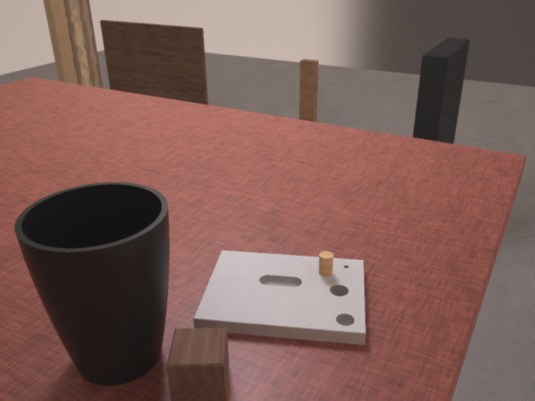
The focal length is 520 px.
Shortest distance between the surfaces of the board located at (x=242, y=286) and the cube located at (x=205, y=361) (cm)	3.7 cm
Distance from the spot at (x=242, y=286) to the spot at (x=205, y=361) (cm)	12.4 cm
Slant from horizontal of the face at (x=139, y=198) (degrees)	88°
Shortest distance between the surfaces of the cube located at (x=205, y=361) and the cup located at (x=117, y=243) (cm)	1.1 cm
